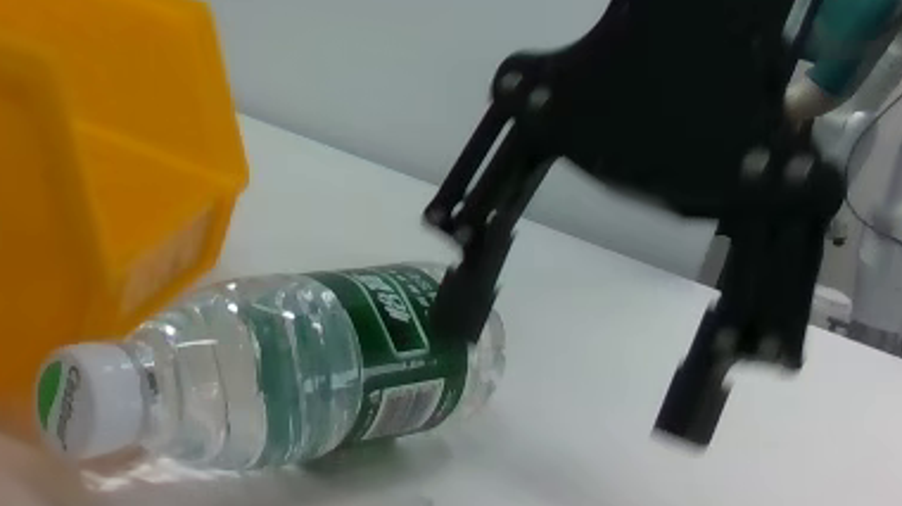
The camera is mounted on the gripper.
### Any idea how wide the bottle at (264, 369) is? A rough figure will do.
about 6 cm

### What's the depth to the bottle at (264, 369)? A rough figure will do.
about 44 cm

